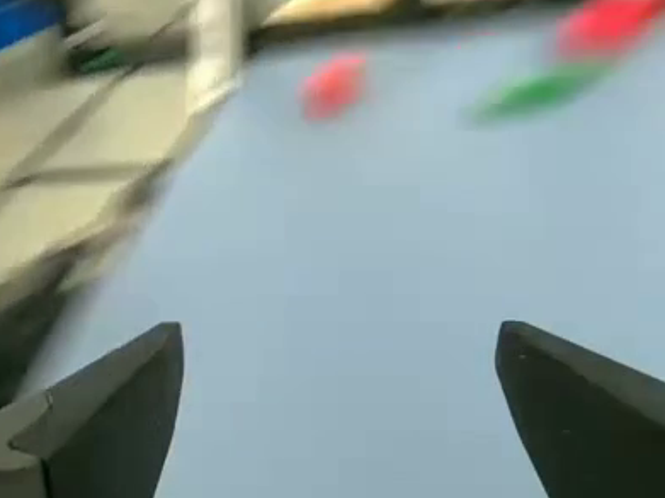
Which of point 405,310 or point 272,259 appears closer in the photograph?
point 405,310

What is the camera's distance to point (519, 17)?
1.810ft

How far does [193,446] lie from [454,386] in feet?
0.441

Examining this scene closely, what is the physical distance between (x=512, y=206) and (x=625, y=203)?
0.062 metres

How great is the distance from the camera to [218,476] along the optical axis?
25.9cm

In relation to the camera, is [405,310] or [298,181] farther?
[298,181]

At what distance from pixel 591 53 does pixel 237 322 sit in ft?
1.222

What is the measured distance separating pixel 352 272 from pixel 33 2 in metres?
0.529

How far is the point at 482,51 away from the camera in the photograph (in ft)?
1.674

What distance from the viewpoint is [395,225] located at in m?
0.356

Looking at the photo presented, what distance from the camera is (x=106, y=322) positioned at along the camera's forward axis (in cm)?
33.6

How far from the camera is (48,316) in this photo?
0.336m

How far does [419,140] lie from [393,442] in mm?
239

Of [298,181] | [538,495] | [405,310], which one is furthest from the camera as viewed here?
[298,181]

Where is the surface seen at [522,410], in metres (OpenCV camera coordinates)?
(0.033, 0.028, 0.098)

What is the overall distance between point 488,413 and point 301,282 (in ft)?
0.421

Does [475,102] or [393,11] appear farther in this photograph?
[393,11]

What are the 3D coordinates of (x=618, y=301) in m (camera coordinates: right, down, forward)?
(0.143, 0.027, 0.288)

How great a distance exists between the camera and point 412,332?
0.972 feet

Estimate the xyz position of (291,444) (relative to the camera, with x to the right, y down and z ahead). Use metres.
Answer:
(-0.020, 0.095, 0.266)

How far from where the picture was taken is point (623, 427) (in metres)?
0.075

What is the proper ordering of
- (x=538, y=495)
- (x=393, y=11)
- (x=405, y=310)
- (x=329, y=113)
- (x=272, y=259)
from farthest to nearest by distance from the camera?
(x=393, y=11)
(x=329, y=113)
(x=272, y=259)
(x=405, y=310)
(x=538, y=495)

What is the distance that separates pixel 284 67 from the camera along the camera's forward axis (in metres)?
0.569
